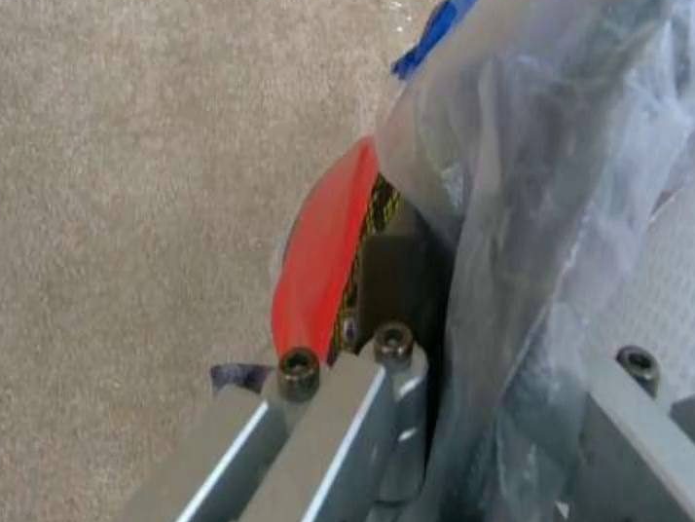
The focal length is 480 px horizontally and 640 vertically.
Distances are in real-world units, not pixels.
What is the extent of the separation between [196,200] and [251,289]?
0.080 meters

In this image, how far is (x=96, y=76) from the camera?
0.429m

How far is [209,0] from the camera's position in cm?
47.1

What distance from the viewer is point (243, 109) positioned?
47.3 centimetres

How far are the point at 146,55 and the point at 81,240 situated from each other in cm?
13.7

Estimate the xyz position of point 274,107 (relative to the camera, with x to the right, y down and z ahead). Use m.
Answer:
(-0.073, -0.117, 0.485)

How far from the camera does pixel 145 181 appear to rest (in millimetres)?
435

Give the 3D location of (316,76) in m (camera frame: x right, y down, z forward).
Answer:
(-0.032, -0.148, 0.505)

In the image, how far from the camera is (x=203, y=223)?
1.474 ft

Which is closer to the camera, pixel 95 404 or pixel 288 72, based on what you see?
pixel 95 404

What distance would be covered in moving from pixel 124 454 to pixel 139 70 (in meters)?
0.250

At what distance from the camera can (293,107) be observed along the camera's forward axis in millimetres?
492

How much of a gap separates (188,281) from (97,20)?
19.2cm

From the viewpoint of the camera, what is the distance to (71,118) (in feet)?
1.375

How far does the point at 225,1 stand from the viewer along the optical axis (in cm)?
47.7

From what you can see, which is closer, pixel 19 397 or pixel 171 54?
pixel 19 397

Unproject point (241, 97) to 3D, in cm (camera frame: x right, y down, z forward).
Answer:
(-10.3, -12.1, 47.3)

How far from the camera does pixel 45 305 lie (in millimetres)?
402

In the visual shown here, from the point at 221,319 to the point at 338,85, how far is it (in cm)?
22.1

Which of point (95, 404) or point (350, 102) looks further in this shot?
point (350, 102)

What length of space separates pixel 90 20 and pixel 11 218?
0.470ft
